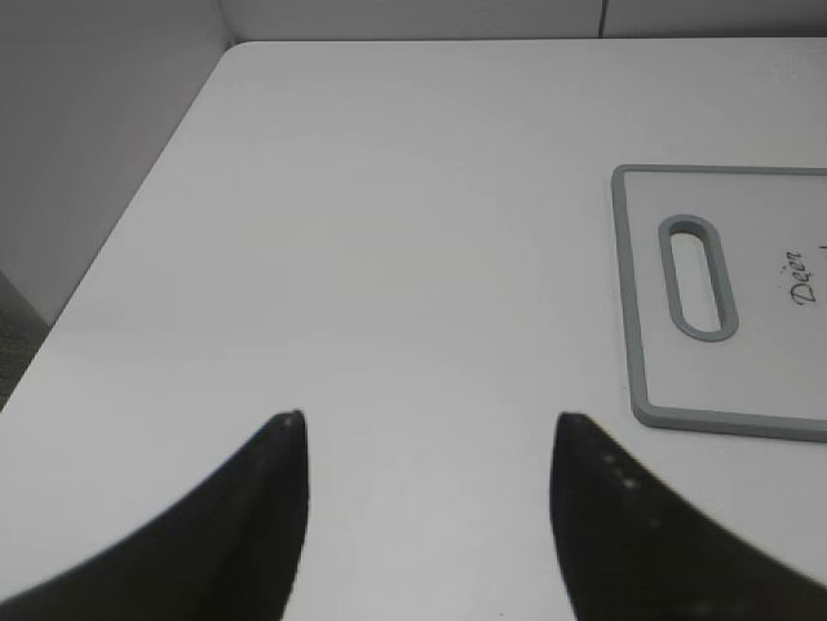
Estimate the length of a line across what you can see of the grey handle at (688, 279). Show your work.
True size ≈ 4.1 cm
Edge pixels: (666, 285), (726, 271)
Apparent size = √((726 - 666)² + (285 - 271)²) = 62 px
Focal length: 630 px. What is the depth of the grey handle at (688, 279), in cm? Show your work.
Distance from the camera = focal length × true size / apparent size = 630 × 4.1 / 62 = 41.7 cm
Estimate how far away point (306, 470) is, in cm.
11.8
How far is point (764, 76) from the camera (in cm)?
57.6
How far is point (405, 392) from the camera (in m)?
0.394
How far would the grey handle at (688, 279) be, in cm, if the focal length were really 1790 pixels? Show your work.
Distance from the camera = focal length × true size / apparent size = 1790 × 4.1 / 62 = 118.4 cm
